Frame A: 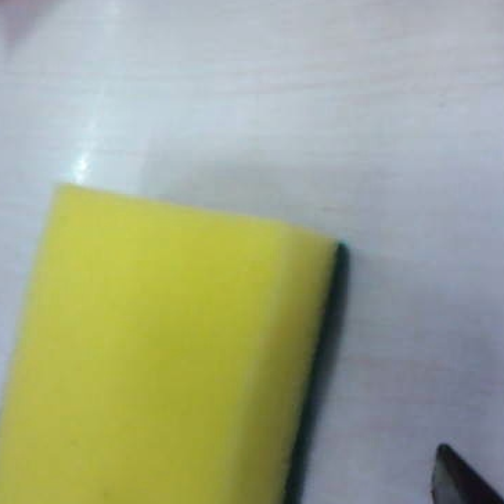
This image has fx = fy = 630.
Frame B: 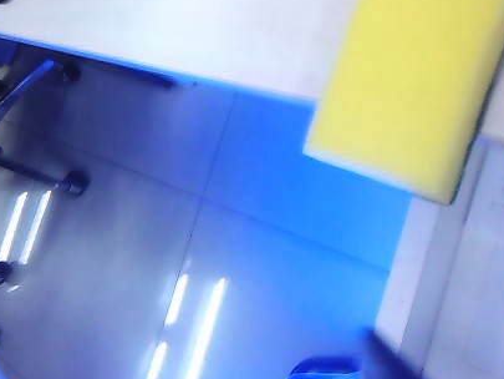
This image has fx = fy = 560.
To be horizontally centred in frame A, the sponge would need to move right.
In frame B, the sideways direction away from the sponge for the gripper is left.
